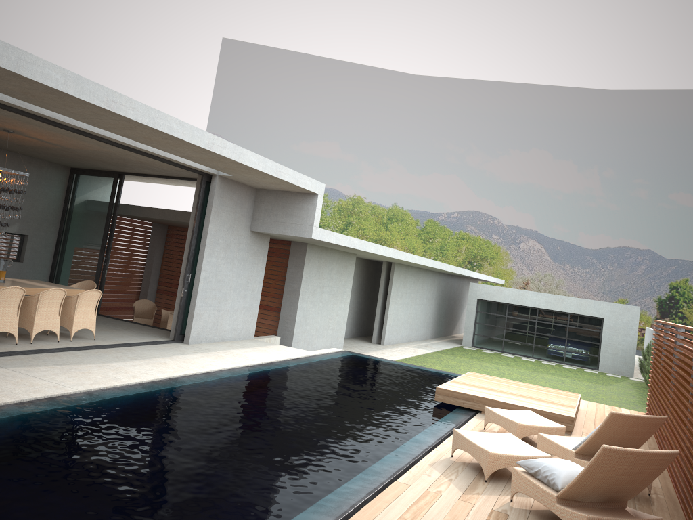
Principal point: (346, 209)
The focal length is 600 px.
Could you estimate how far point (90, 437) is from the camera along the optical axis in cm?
538

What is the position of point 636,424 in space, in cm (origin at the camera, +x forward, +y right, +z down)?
(600, 291, 216)

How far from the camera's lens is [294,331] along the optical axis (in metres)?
15.1

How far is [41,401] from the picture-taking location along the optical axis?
6.27 meters

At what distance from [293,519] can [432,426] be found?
149 inches

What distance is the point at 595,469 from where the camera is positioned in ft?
14.7

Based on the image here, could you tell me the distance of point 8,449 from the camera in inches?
190

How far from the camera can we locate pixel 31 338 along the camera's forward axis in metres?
9.01

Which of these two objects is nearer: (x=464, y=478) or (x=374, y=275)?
(x=464, y=478)

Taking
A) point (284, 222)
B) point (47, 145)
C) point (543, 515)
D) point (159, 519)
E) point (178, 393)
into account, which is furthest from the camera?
point (284, 222)

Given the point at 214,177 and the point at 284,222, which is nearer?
the point at 214,177

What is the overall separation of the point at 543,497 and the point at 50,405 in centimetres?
483

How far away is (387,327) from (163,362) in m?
13.2

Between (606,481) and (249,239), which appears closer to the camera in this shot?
(606,481)

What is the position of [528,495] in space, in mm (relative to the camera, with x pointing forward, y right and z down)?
(5073, 1547, 2426)

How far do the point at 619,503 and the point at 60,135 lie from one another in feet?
29.7

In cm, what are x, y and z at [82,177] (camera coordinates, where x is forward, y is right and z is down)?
(1410, -623, -76)

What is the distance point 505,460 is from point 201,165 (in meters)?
7.55

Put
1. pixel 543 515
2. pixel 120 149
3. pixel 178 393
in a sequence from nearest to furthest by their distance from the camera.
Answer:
pixel 543 515
pixel 178 393
pixel 120 149

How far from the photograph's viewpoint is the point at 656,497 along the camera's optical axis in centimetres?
604

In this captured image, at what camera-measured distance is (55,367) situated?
7846 millimetres

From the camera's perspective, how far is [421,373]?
12.0 meters

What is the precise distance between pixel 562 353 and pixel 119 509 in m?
23.4
